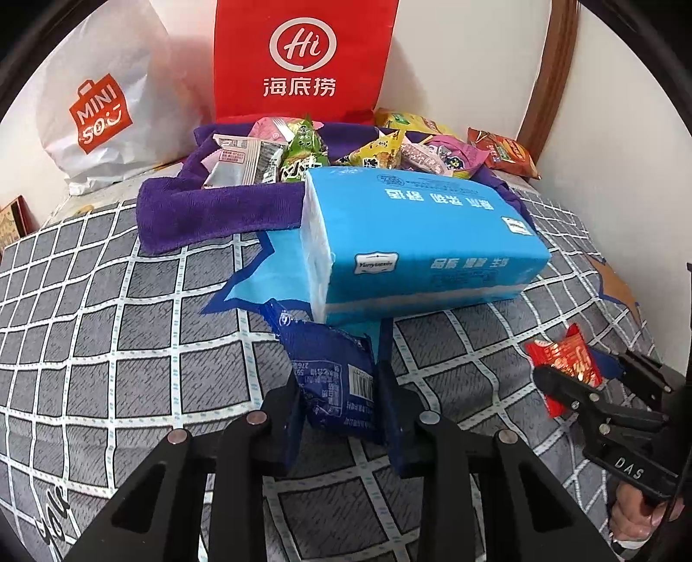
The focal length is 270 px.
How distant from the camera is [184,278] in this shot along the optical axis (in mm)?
154

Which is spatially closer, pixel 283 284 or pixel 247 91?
pixel 283 284

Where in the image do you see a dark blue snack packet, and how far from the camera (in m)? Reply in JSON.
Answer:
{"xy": [333, 376], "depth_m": 0.094}

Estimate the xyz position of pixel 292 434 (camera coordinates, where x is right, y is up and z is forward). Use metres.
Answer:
(-0.015, -0.041, 0.073)

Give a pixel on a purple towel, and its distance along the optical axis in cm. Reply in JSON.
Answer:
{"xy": [208, 212], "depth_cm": 16.0}

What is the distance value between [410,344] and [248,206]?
139 mm

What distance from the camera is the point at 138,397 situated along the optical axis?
0.333 ft

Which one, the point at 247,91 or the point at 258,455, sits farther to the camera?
the point at 247,91

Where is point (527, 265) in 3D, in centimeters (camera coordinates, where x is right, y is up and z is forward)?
(12.1, 2.3, 14.1)

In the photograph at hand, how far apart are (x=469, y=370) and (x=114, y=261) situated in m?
0.26

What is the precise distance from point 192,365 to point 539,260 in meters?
0.22

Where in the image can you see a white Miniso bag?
(108, 100)

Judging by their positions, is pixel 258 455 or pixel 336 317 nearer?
pixel 258 455

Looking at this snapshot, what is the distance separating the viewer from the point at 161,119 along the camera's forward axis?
0.22 meters

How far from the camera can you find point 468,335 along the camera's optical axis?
0.508ft

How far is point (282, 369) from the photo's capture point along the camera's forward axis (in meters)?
0.13

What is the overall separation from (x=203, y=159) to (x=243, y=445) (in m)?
0.25

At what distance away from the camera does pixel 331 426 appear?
0.295 feet

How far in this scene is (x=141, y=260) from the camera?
15.4 centimetres

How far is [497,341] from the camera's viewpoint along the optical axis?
15.5 centimetres

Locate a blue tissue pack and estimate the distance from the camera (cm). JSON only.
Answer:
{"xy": [415, 234], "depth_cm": 11.8}

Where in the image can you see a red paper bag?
[303,61]
